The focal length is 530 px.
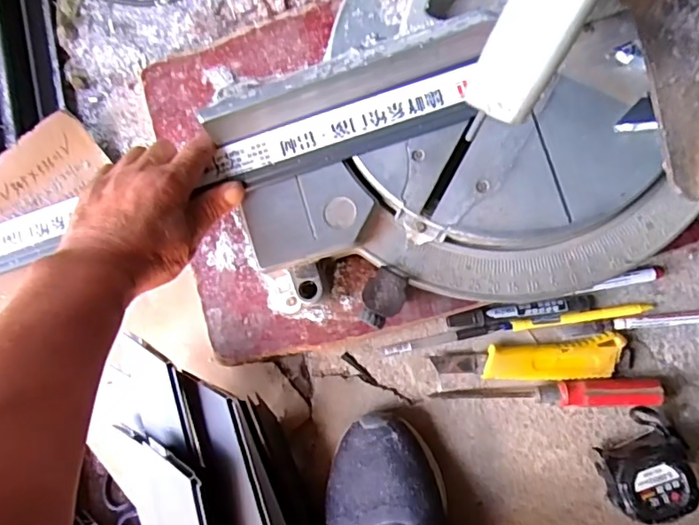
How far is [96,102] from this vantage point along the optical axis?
0.547 metres

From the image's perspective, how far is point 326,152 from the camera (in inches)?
16.90

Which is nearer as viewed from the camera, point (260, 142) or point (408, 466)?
point (260, 142)

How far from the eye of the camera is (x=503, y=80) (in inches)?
7.56

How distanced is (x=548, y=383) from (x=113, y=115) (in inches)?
20.06

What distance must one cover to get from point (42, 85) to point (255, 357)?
362 mm

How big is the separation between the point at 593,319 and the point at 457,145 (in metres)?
0.213

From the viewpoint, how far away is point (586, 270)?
43.9 centimetres

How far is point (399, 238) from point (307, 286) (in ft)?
0.284

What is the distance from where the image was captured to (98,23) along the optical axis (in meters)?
0.547

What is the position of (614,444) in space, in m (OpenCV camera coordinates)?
(0.244, 0.169, 0.517)

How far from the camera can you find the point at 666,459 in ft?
1.562

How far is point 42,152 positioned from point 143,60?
5.43 inches

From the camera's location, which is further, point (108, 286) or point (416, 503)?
point (416, 503)

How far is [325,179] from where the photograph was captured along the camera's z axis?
433mm

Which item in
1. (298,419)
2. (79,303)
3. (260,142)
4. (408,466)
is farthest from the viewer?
(298,419)

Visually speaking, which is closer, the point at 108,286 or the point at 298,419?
the point at 108,286

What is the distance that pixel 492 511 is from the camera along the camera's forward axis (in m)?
0.515

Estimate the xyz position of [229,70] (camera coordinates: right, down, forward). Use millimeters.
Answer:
(-119, -190, 519)

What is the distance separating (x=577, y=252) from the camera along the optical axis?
44.1 cm

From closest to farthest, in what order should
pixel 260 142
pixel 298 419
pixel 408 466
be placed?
1. pixel 260 142
2. pixel 408 466
3. pixel 298 419

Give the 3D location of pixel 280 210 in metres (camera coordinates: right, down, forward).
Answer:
(-0.057, -0.042, 0.432)

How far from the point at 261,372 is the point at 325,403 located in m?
0.070
